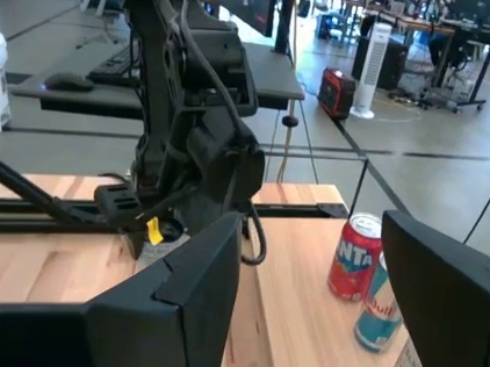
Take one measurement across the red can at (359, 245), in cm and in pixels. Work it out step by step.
Actual span ~ 12.6 cm
Opposite edges: (344, 297), (369, 214)
Apparent span = sqrt((369 - 344)**2 + (297 - 214)**2) = 87 px
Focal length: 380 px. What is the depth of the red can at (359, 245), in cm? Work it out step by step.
Depth = focal length * actual span / apparent span = 380 * 12.6 / 87 = 55.0 cm
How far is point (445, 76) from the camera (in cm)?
494.1
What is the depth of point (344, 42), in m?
5.696
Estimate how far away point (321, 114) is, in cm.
376.3
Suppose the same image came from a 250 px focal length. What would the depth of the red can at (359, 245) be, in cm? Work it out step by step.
Depth = focal length * actual span / apparent span = 250 * 12.6 / 87 = 36.2 cm
